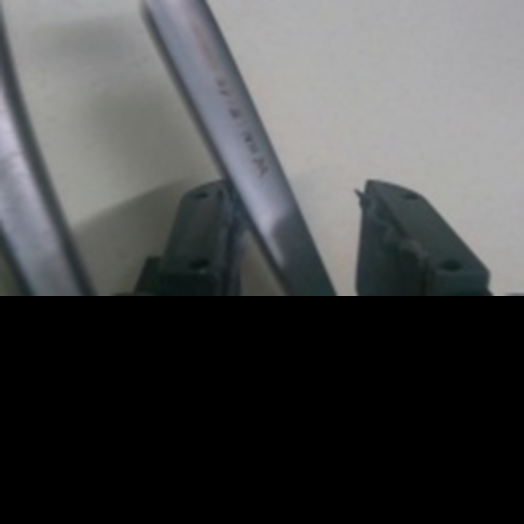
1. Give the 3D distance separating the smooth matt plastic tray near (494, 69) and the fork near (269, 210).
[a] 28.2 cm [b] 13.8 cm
[b]
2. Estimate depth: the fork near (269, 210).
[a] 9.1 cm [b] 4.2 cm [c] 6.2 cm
[a]
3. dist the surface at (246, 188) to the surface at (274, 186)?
0.5 cm
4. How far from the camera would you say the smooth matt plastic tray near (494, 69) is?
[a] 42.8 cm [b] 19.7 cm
[b]
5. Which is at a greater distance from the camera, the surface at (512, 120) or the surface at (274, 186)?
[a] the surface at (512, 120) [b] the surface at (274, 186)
[a]
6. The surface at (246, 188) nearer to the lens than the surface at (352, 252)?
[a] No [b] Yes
[b]
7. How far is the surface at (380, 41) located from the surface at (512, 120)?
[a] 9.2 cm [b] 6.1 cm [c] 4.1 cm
[b]
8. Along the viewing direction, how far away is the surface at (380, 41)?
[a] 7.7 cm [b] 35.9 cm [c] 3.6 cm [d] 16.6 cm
[d]
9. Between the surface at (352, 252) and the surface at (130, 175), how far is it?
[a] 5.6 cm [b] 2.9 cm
[a]
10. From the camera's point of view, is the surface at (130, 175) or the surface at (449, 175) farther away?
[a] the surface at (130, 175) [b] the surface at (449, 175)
[b]
